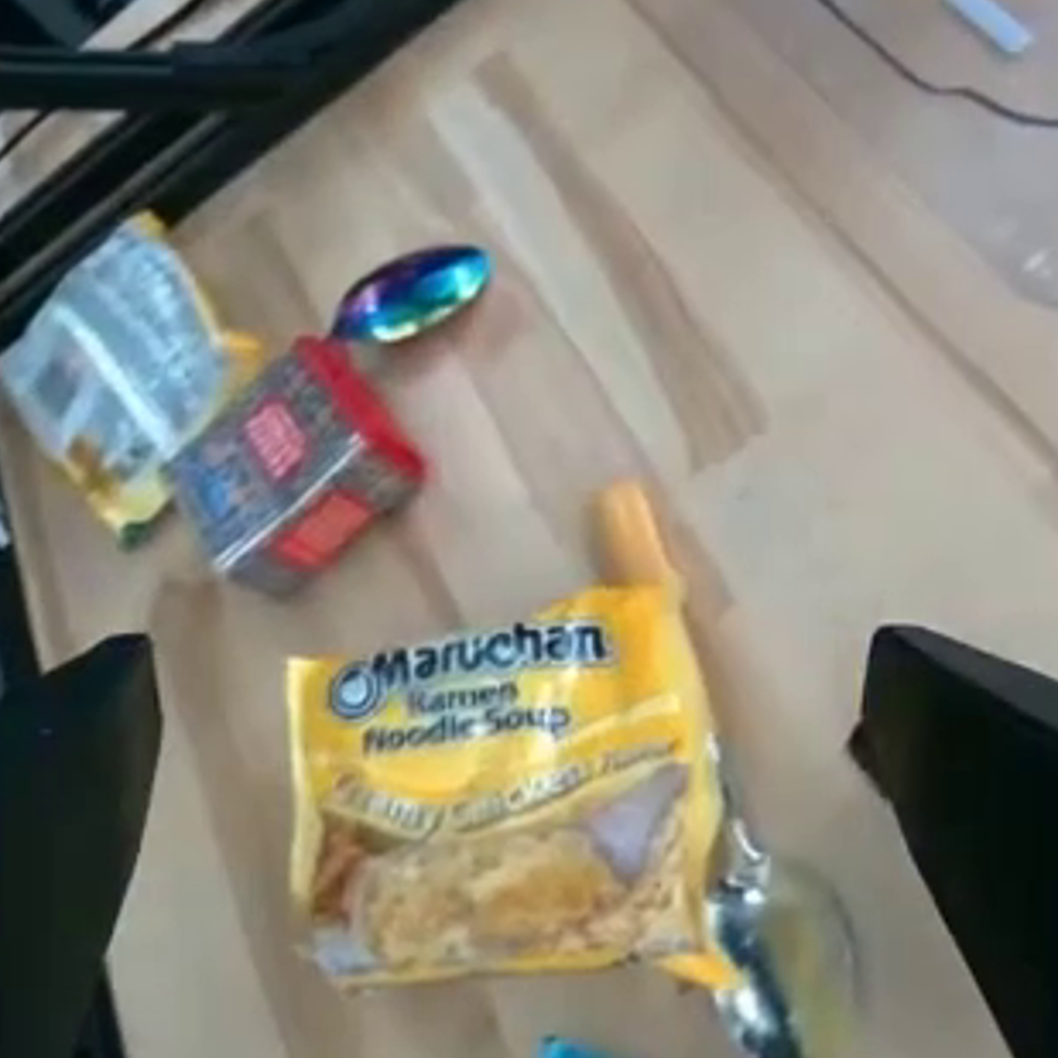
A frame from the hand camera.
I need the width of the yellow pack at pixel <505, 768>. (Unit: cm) 13.6
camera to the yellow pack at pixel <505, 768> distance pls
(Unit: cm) 33.6
